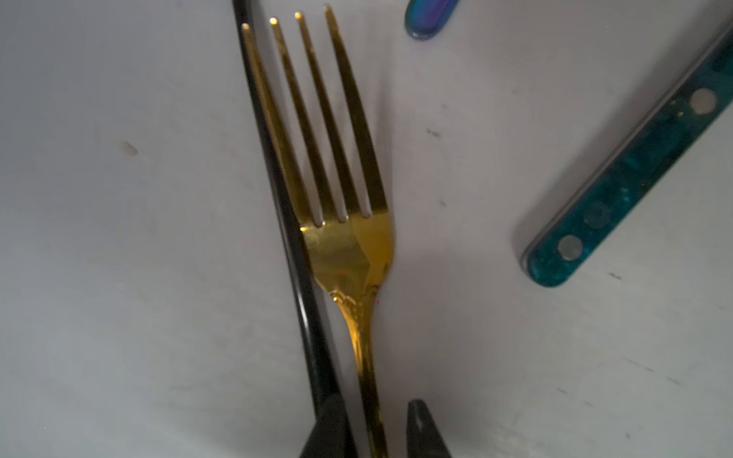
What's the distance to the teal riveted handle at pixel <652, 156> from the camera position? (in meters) about 0.083m
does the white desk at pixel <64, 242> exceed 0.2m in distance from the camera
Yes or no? no
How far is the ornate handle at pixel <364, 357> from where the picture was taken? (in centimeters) about 9.9cm
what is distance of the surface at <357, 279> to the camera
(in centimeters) about 9.6cm
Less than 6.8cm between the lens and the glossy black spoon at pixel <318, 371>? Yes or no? no
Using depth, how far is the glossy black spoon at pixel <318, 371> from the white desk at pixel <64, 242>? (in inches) about 3.5in
